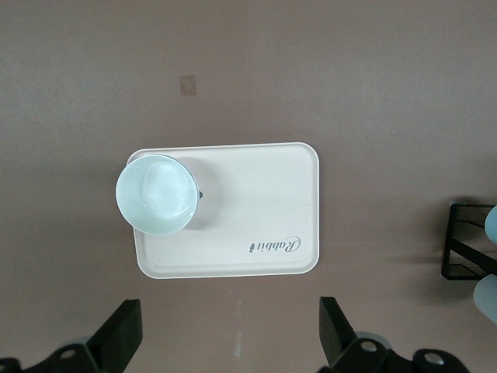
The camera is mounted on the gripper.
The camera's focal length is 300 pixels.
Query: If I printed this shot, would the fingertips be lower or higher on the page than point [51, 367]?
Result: Higher.
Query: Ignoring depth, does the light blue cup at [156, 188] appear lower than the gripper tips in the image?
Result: No.
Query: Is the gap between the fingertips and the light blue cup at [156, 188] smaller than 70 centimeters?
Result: Yes.
